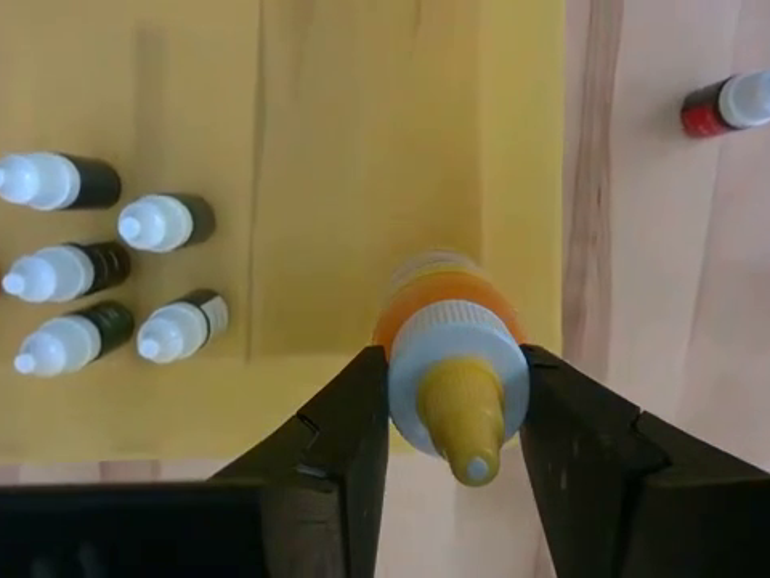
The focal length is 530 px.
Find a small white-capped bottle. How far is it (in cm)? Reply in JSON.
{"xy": [185, 321], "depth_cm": 16.4}
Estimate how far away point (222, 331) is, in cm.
19.6
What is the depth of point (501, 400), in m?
0.091
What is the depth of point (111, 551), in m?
0.034
